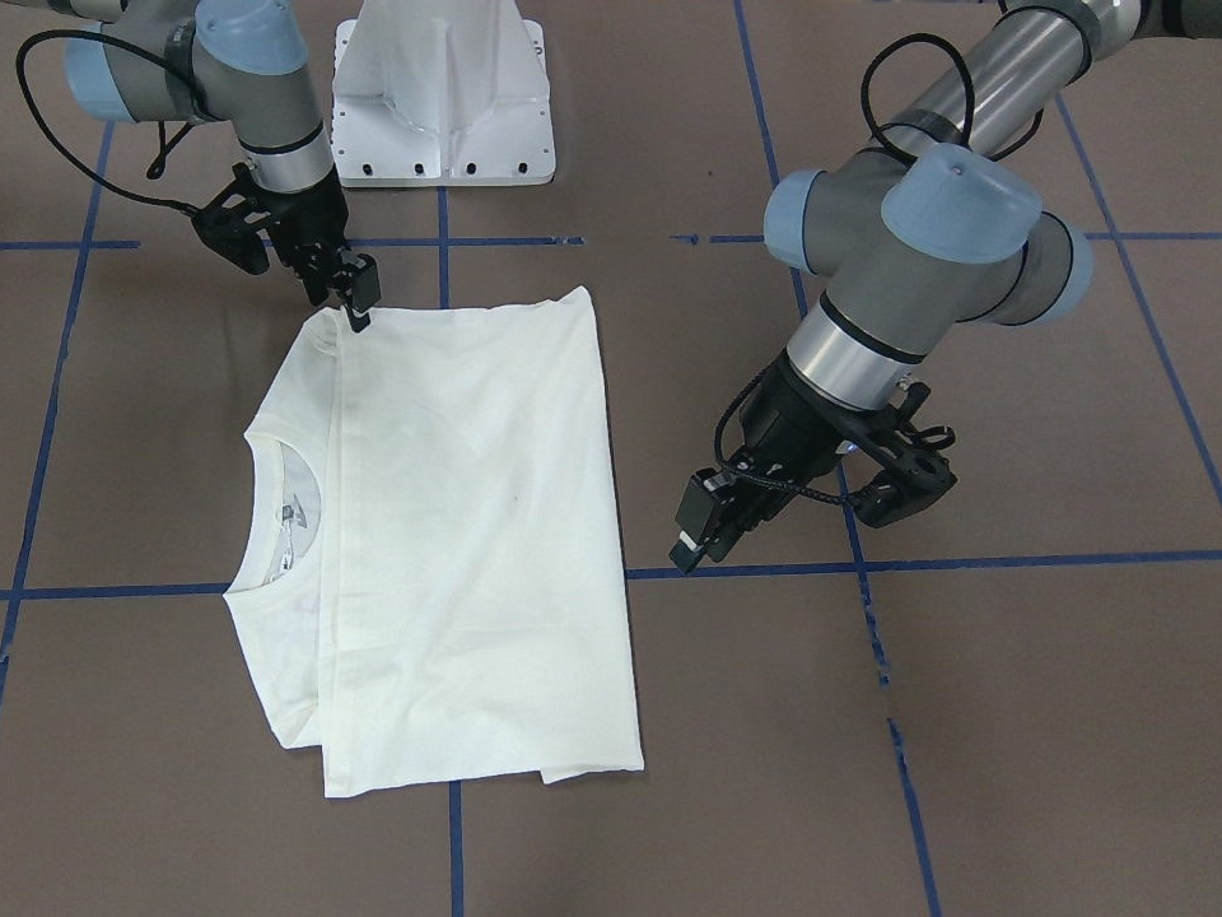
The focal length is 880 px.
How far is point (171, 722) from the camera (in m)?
0.77
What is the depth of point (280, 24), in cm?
67.0
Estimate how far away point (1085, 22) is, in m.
0.70
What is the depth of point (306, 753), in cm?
75.9
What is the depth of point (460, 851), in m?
0.74
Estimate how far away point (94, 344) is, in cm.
92.2
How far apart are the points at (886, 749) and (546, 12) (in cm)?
97.5
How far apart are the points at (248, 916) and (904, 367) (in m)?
0.64
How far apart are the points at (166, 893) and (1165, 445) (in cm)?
106.5
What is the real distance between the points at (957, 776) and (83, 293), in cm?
99.0
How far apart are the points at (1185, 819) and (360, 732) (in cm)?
73.2
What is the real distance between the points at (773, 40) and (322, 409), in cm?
78.9
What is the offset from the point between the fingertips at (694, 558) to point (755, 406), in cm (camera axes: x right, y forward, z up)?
2.1, -9.6, 11.2
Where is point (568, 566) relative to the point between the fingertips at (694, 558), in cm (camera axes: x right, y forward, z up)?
-8.9, 14.6, -2.3
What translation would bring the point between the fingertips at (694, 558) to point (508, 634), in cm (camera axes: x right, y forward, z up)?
-14.6, 11.2, -8.2
